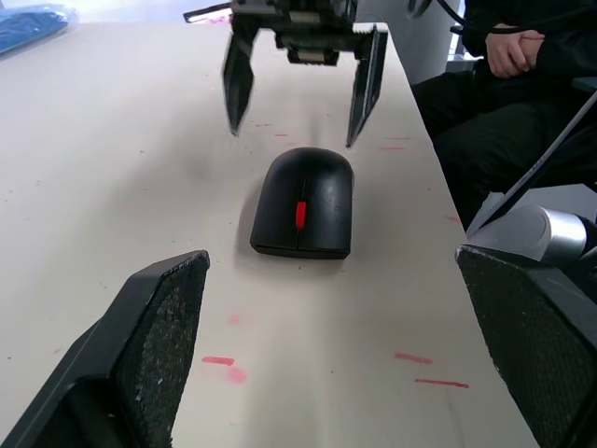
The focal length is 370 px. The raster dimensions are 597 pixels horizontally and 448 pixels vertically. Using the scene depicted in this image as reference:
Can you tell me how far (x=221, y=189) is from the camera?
276 mm

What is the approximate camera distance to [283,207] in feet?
0.715

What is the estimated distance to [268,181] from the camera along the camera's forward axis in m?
0.242

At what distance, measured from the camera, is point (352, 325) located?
0.181 m

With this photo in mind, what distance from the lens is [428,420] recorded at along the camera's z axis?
145 mm

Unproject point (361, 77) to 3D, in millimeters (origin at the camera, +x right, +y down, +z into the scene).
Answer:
(39, -90, 223)

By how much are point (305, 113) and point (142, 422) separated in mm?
348

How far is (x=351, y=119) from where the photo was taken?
233 millimetres

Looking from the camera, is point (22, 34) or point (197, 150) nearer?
point (197, 150)

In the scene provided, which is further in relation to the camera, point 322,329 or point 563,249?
point 563,249

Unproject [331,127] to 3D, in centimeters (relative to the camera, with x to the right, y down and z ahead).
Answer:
(3.2, -9.3, 34.9)

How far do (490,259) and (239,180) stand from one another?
0.728 feet

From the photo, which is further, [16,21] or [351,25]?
[16,21]

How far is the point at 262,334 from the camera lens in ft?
0.585

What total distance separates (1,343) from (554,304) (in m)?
0.230

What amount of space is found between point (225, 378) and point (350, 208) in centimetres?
12.2

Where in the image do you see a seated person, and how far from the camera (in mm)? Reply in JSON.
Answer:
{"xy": [523, 56], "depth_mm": 808}

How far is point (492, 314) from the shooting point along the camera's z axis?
0.282ft
